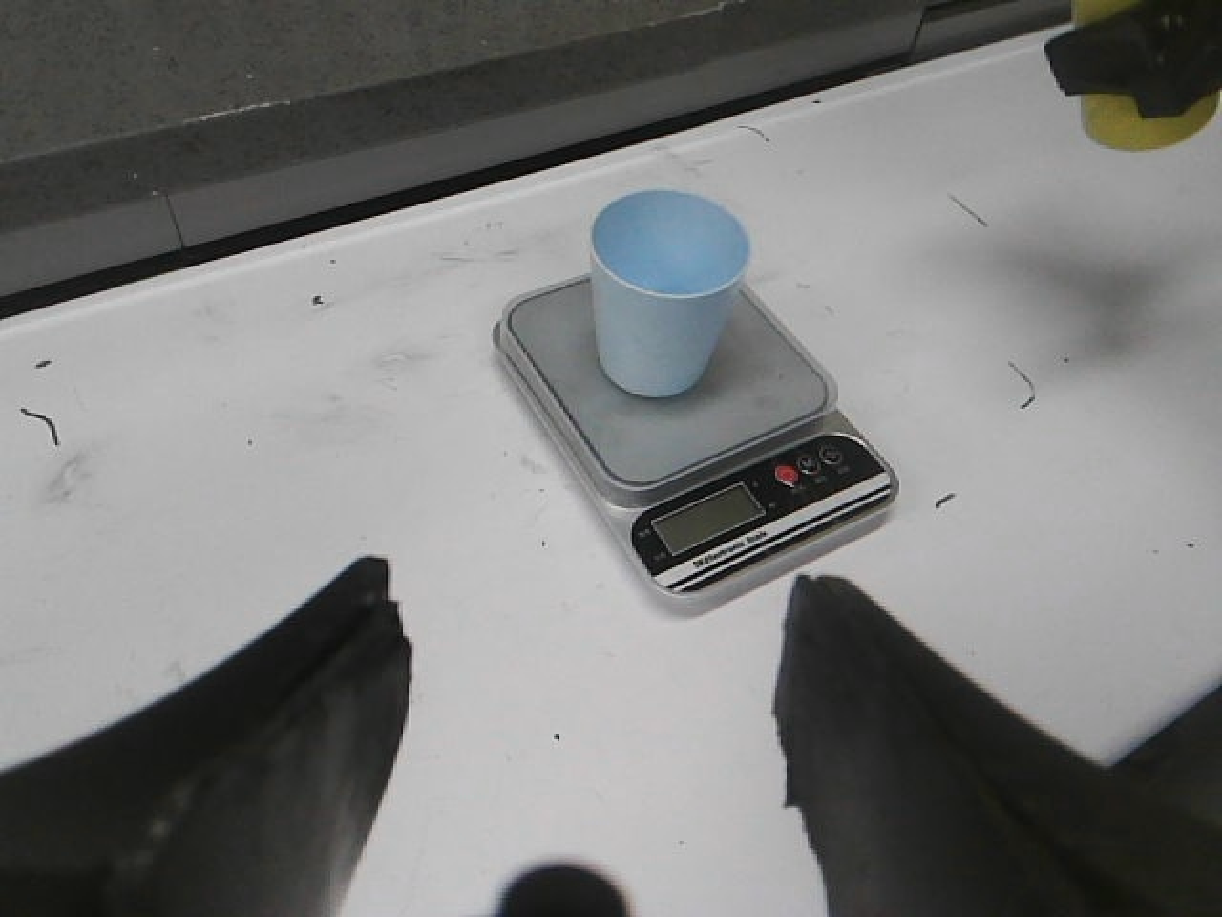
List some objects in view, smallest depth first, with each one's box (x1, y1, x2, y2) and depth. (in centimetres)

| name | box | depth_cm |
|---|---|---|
| silver digital kitchen scale | [495, 277, 897, 600] | 45.9 |
| light blue cup | [590, 189, 750, 397] | 47.3 |

